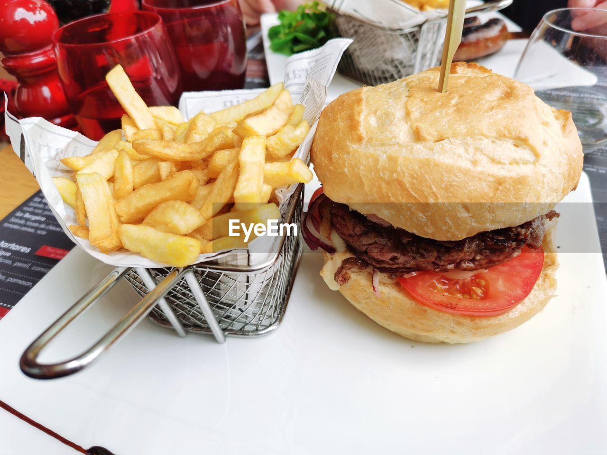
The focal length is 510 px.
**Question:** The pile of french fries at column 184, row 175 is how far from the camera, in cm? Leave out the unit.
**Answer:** 20.9

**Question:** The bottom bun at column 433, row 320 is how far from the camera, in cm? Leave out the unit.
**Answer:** 22.4

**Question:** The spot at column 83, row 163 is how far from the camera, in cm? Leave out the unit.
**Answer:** 22.2

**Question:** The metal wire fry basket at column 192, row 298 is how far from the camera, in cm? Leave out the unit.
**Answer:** 23.4

